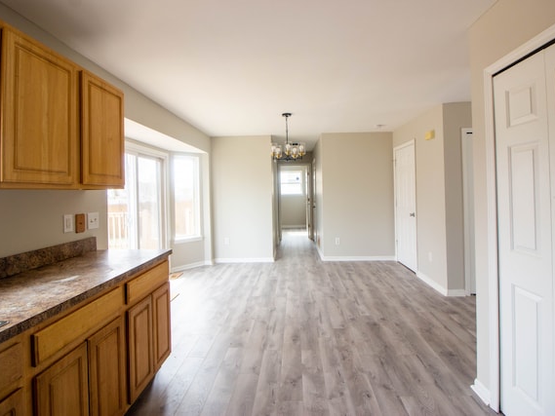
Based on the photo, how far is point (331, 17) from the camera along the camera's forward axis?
1.78 m

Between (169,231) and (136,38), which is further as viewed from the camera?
(169,231)

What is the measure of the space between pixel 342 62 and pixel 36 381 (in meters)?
2.76

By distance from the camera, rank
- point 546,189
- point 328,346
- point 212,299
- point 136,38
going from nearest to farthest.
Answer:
point 546,189 → point 136,38 → point 328,346 → point 212,299

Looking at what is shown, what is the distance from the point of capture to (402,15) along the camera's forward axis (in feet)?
5.86

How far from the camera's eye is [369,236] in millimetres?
5339

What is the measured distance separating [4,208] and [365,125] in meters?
4.59

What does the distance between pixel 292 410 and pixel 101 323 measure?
3.94 feet

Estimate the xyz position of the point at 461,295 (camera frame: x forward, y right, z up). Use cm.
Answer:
(354, 232, -111)

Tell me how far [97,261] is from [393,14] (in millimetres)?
2463

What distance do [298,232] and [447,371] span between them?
756cm

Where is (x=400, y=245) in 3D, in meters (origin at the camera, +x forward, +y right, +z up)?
(5.08, 2.22, -0.67)

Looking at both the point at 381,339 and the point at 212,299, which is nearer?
the point at 381,339

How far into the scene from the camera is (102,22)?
1.80m

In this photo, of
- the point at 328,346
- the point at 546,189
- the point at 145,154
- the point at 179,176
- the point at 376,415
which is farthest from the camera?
the point at 179,176

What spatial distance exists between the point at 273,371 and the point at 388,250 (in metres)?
3.90

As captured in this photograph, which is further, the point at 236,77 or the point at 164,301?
the point at 236,77

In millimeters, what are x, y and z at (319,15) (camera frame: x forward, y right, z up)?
(1764, 264, 1215)

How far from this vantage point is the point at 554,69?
1.29m

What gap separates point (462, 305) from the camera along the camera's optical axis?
10.7 feet

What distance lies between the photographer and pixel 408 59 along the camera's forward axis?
2402 mm

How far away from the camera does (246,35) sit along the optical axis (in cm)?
198

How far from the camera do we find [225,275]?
15.2 feet
